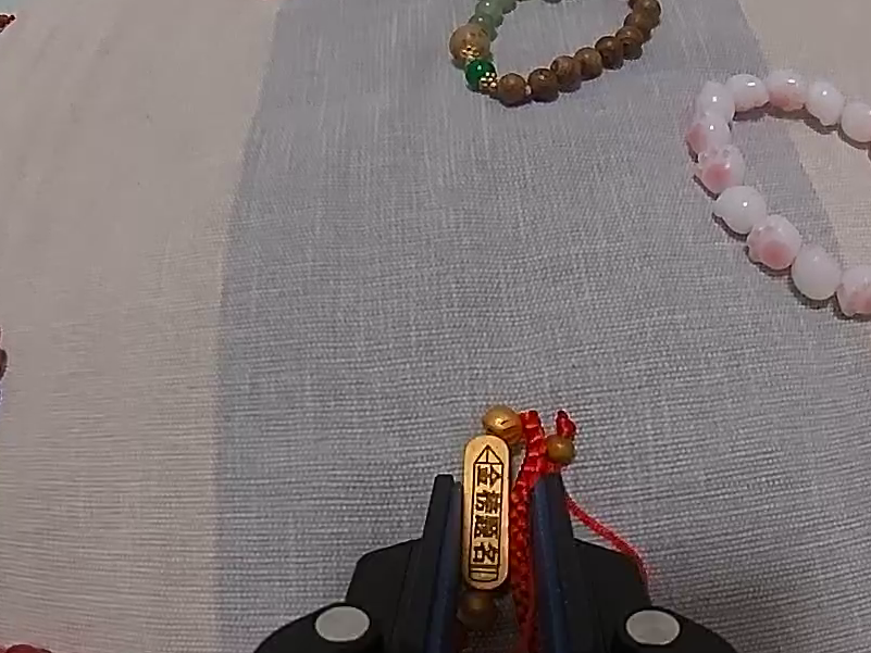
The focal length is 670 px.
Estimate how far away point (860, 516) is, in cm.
12.1
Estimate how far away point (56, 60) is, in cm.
19.5
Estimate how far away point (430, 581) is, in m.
0.09
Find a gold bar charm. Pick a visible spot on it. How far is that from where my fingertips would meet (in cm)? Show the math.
Where the fingertips would meet: pixel (510, 517), depth ~ 12.9 cm
Gold bar charm: pixel (488, 456), depth ~ 12.3 cm
Forward = object depth - fingertip depth = 12.3 - 12.9 = -0.6 cm
Right of the fingertips ~ -0.4 cm
Down from the fingertips ~ -1.3 cm
Distance = sqrt(forward**2 + right**2 + down**2) = sqrt((-0.6)**2 + (-0.4)**2 + (-1.3)**2) = 1.5 cm
